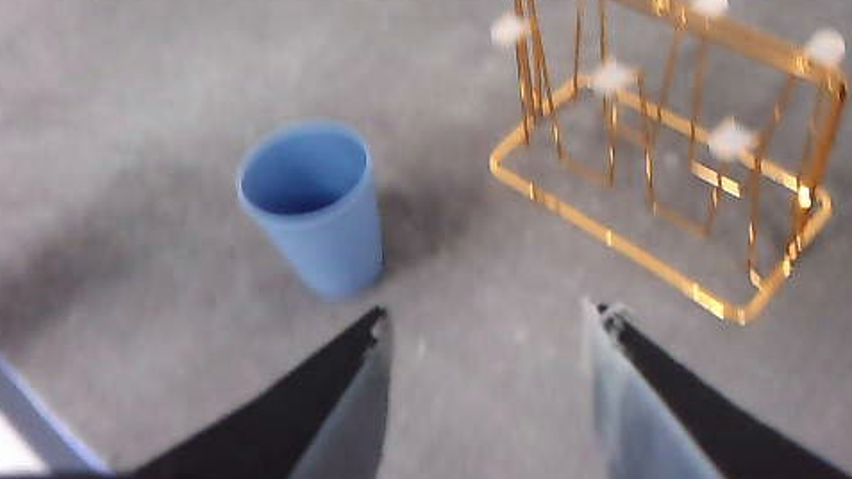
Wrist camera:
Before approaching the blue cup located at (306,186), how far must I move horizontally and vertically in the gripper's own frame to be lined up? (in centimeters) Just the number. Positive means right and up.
-13.4, -13.8
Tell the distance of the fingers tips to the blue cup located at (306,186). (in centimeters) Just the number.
44.2
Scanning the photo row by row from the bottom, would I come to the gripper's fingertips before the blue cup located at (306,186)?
yes
